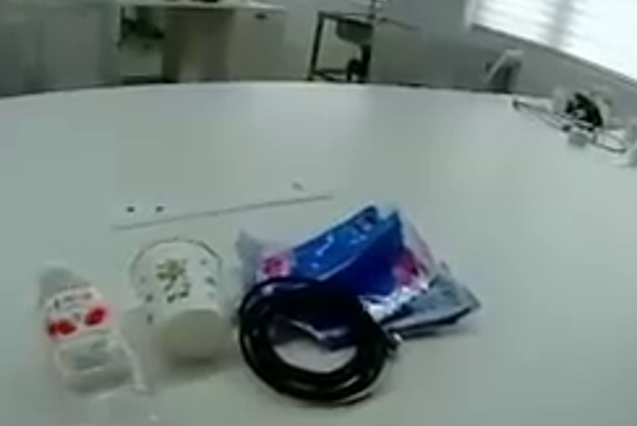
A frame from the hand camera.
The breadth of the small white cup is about 2.4 inches.
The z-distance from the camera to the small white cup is 15.5 inches.
